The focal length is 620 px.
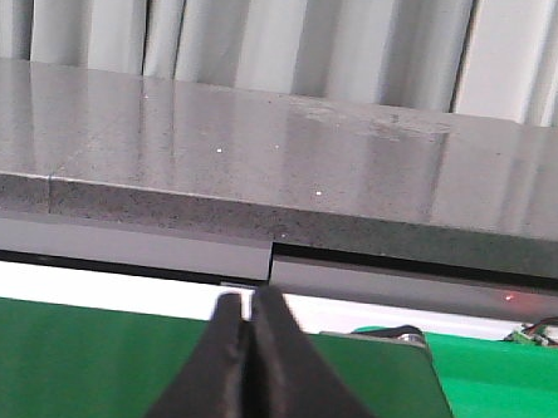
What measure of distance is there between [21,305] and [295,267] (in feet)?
0.947

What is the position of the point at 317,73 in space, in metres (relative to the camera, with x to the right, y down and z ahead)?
(0.072, -0.255, 1.155)

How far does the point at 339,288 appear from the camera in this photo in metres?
0.644

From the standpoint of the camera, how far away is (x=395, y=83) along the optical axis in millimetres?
1150

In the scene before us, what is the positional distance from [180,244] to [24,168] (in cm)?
16.9

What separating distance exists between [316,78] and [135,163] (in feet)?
1.928

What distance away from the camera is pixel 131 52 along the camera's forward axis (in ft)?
3.618

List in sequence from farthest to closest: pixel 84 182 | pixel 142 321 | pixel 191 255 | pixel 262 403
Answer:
pixel 191 255, pixel 84 182, pixel 142 321, pixel 262 403

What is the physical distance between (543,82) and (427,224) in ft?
2.309

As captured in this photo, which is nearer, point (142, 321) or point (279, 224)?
point (142, 321)

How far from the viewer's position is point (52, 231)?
0.608 metres

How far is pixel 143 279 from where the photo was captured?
616 mm

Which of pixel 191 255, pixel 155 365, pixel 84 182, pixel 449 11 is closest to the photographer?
pixel 155 365

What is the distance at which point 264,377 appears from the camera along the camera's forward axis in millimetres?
87

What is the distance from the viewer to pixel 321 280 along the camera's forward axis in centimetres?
64.0

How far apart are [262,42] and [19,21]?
0.444 m

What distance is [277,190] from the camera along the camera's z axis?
2.093 feet

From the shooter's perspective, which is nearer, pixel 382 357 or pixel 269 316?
pixel 269 316

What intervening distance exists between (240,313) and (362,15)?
1.072m

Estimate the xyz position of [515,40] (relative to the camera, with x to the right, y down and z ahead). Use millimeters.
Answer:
(428, -306, 1138)

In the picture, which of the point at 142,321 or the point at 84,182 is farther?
the point at 84,182

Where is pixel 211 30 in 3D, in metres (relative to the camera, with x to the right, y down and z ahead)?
(-0.122, -0.325, 1.106)

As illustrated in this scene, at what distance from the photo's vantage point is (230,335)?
0.094 m
